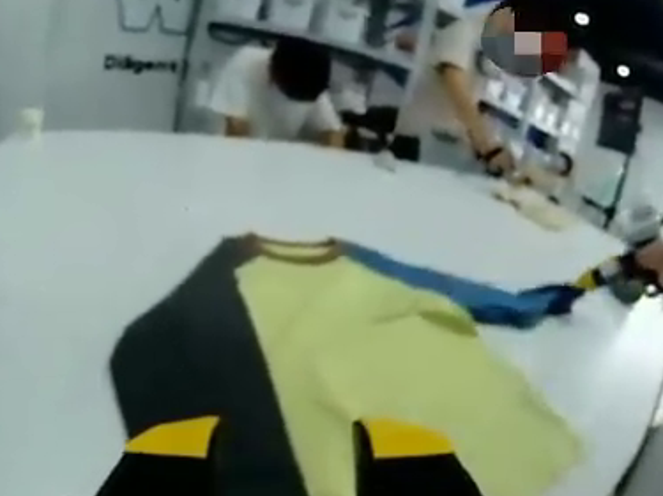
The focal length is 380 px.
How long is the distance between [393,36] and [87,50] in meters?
2.410

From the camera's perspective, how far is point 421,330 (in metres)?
0.414

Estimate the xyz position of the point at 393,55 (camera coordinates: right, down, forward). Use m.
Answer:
(0.460, -1.339, 2.361)

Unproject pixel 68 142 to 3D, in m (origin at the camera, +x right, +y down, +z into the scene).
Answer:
(-0.669, -0.283, 0.767)

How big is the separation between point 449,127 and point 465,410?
4.984 feet

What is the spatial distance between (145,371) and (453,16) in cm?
312.9

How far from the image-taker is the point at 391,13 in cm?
281.1

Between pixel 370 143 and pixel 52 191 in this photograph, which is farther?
pixel 370 143

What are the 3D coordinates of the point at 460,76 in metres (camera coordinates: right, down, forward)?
(0.574, -0.738, 1.444)

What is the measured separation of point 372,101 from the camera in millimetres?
3057

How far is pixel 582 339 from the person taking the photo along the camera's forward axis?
0.497 metres

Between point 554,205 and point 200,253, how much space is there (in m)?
1.778

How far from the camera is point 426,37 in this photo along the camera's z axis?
2404 millimetres

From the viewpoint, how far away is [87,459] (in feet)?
0.579

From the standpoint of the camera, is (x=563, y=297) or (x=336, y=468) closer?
(x=336, y=468)

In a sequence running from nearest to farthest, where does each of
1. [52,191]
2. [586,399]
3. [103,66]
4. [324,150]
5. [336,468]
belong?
[336,468] < [586,399] < [52,191] < [324,150] < [103,66]

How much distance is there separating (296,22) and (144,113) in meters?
1.275

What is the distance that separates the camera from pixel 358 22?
2.197 metres

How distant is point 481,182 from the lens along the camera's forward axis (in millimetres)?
1541

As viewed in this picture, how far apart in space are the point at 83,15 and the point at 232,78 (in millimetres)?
1724

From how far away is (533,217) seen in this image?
1.179 meters

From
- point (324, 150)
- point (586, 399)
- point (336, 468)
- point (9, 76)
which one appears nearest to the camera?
point (336, 468)

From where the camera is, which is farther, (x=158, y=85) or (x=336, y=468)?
(x=158, y=85)
